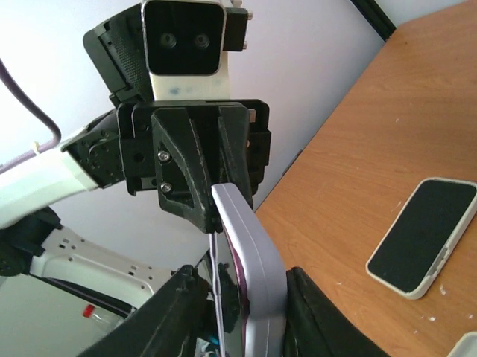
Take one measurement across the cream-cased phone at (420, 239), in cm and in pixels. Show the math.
Actual span ≈ 15.3 cm
Opposite edges: (389, 287), (460, 179)
Span in pixels = √((460 - 389)² + (287 - 179)²) = 129 px
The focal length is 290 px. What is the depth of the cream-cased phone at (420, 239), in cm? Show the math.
Distance = focal length × actual span / span in pixels = 290 × 15.3 / 129 = 34.4 cm
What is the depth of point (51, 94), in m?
0.631
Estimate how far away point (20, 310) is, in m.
0.795
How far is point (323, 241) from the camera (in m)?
0.479
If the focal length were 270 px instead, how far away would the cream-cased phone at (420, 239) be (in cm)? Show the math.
Distance = focal length × actual span / span in pixels = 270 × 15.3 / 129 = 32.0 cm
